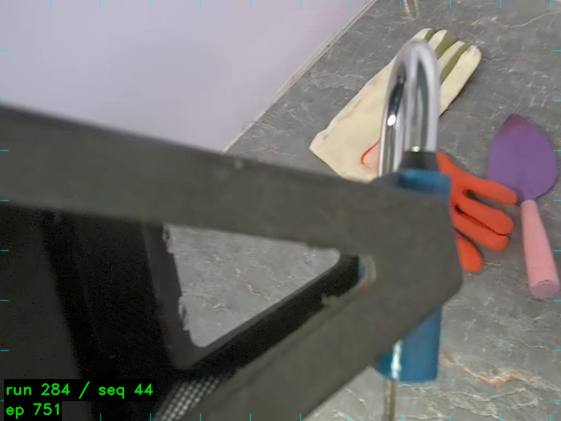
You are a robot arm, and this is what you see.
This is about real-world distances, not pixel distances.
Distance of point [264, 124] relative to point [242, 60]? around 9.6 cm
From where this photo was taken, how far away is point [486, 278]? around 34.4 cm
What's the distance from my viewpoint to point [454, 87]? around 47.1 cm
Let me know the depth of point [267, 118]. around 64.2 cm
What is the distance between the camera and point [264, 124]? around 64.0 cm
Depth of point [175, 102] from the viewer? around 62.2 cm
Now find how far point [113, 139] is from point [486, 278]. around 37.8 cm
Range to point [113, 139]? around 5.1 cm
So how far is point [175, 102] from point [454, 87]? around 40.0 cm
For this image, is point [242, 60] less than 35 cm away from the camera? nope
